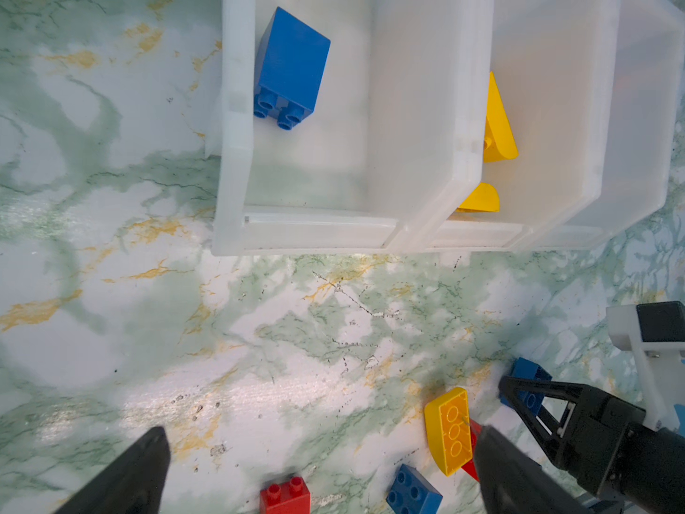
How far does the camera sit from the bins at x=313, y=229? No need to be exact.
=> roughly 17 cm
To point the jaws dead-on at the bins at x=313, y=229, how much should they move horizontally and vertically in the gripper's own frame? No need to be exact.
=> 0 cm left, 3 cm up
